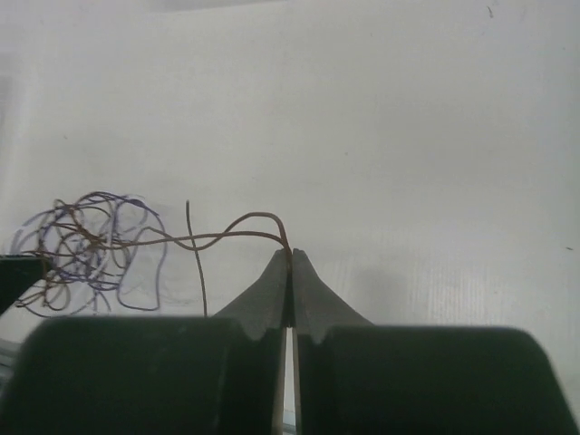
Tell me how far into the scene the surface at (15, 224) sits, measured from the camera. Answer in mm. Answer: I'd say 469mm.
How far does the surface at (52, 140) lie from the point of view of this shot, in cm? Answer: Close to 48.9cm.
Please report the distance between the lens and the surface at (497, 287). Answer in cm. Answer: Close to 32.0cm.
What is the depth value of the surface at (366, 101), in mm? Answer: It's 393mm away.
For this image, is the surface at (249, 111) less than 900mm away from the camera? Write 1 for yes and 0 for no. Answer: 1
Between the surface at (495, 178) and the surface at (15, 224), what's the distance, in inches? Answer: Close to 23.0in.
